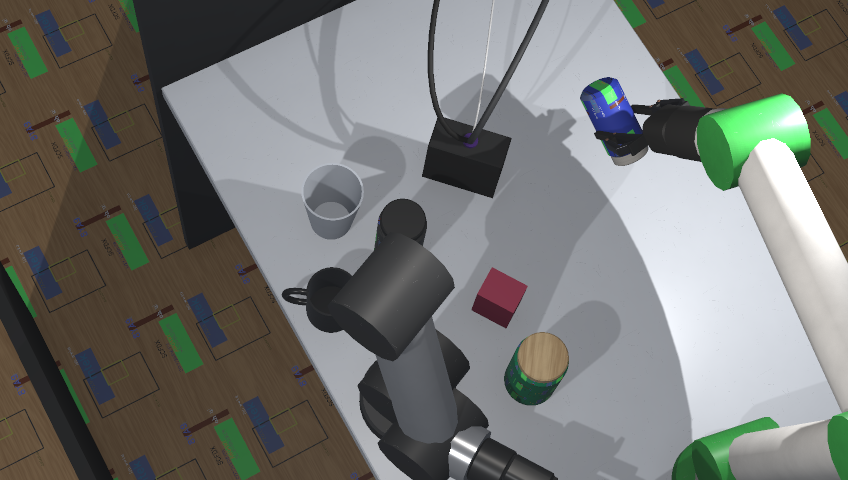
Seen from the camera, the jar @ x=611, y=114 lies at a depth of 7 ft.
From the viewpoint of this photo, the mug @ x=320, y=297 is 7 ft away.
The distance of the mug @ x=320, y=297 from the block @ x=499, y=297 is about 1 ft.
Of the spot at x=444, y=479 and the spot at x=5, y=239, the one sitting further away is the spot at x=5, y=239.
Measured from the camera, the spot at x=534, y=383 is 7 ft away.
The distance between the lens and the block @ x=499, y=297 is 7 ft.
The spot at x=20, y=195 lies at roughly 10 ft from the camera.
